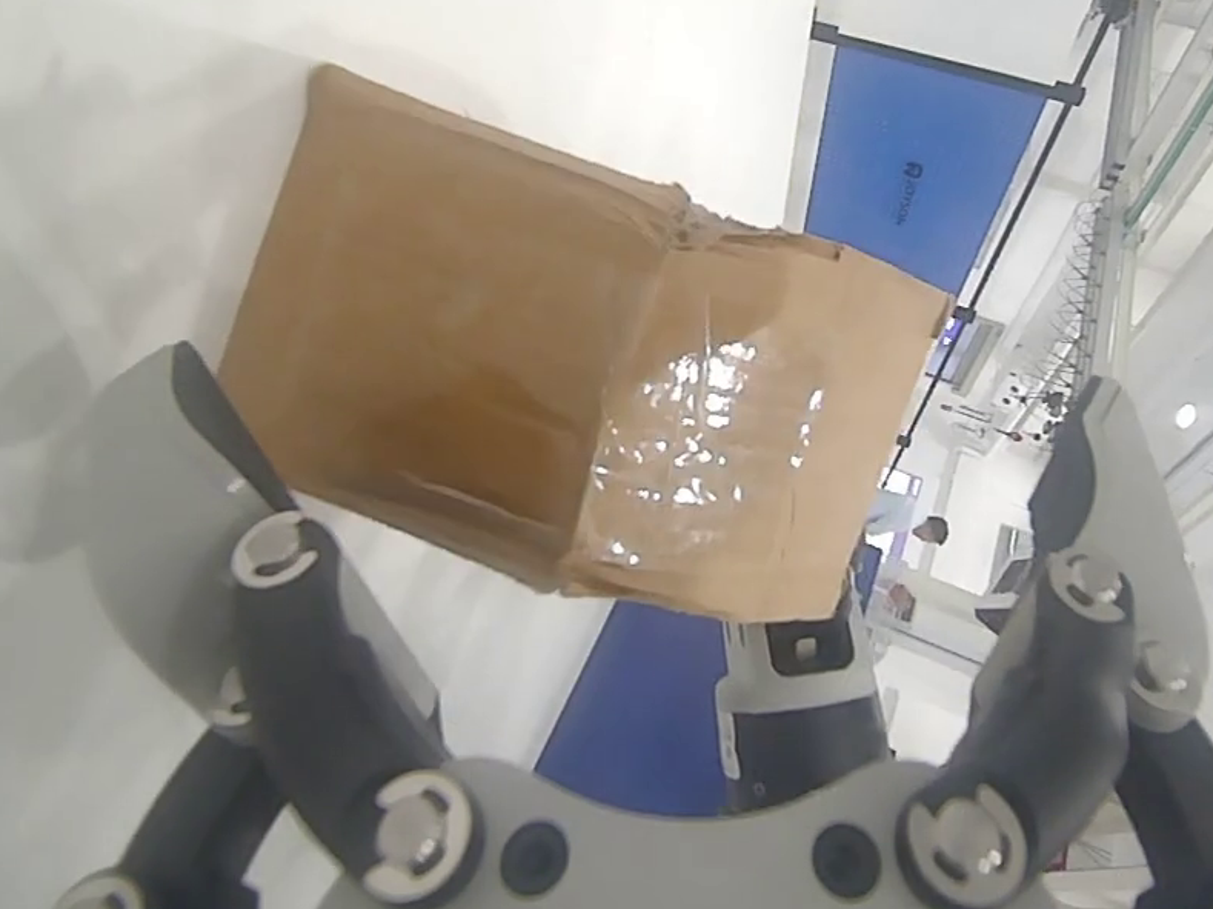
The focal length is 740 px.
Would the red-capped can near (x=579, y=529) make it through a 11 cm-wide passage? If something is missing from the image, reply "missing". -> missing
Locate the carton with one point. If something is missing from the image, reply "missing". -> (x=466, y=323)
